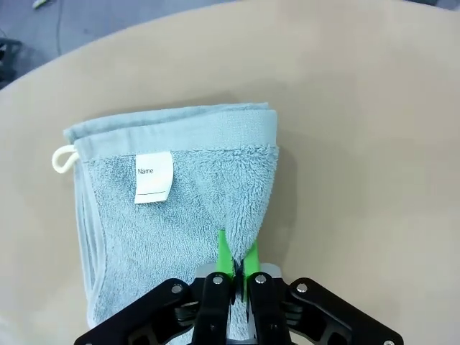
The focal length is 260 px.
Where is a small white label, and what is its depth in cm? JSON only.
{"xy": [154, 167], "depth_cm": 14.7}
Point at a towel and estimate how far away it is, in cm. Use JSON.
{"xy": [136, 246], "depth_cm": 16.1}
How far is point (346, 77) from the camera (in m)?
0.160
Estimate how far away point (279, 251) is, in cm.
18.0
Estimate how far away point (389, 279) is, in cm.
16.5
